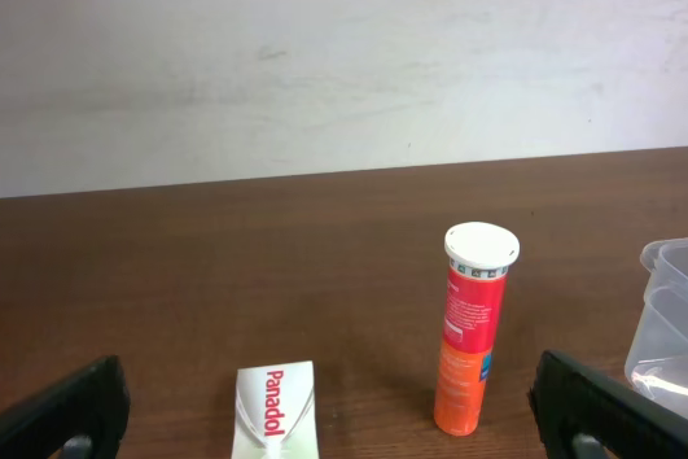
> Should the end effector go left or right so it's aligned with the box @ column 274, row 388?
left
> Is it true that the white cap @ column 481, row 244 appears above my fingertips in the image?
yes
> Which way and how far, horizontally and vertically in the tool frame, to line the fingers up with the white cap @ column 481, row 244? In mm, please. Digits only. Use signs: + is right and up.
(+71, -24)
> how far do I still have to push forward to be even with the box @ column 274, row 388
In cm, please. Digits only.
12.0
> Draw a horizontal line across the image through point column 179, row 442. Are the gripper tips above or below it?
above
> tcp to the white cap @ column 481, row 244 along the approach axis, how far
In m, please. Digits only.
0.106
